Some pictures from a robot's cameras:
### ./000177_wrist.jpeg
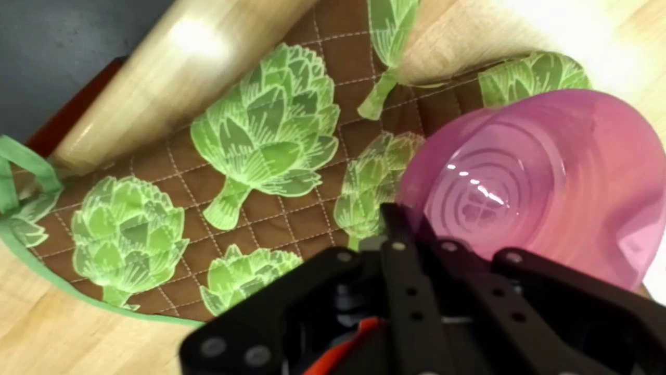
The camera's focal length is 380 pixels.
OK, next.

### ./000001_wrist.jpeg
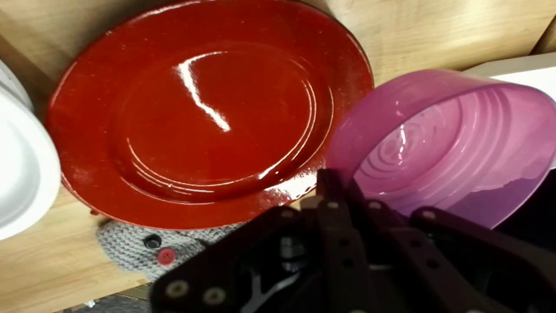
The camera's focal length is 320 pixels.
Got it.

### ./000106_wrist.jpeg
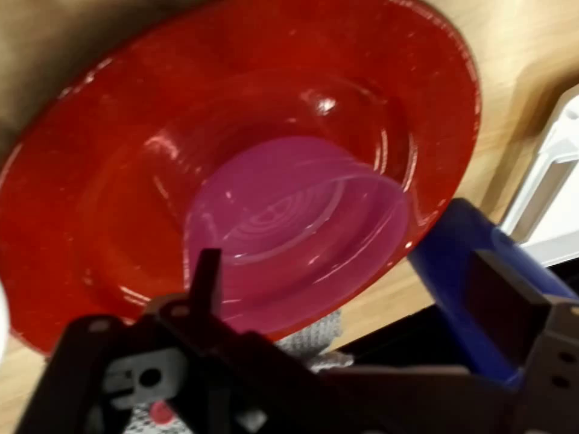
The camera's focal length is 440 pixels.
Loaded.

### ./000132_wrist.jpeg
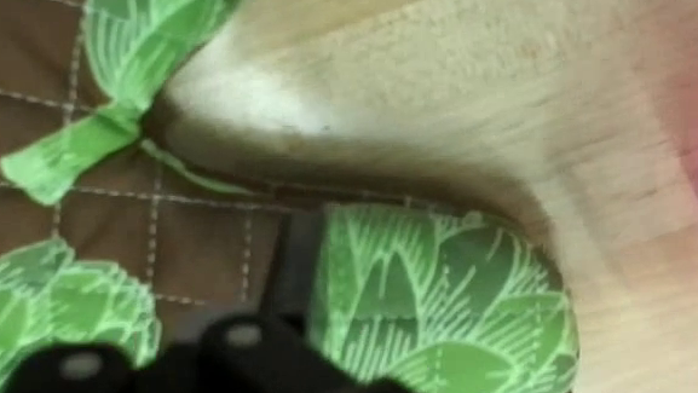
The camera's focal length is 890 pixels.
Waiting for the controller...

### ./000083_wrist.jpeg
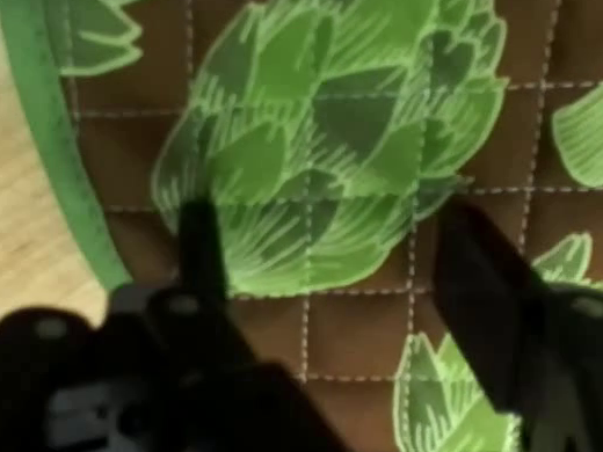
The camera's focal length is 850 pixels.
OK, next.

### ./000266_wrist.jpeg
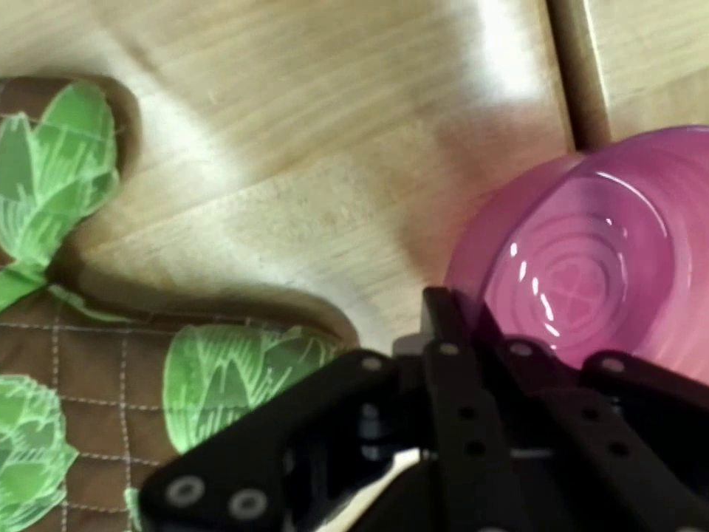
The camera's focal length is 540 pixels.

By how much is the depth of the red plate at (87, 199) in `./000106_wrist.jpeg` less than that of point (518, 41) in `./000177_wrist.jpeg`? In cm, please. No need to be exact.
3
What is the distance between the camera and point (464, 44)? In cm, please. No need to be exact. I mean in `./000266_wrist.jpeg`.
17
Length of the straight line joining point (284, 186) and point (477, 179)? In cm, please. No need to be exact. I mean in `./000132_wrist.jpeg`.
5
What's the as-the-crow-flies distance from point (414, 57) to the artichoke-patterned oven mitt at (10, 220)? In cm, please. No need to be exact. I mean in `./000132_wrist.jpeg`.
9
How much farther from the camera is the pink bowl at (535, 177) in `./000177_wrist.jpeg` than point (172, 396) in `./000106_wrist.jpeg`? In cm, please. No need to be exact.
7
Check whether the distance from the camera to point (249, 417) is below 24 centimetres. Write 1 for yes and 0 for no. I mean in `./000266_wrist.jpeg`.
1
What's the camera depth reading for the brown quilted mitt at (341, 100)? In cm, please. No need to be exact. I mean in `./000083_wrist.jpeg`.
15
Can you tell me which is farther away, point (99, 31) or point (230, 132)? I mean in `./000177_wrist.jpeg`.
point (99, 31)
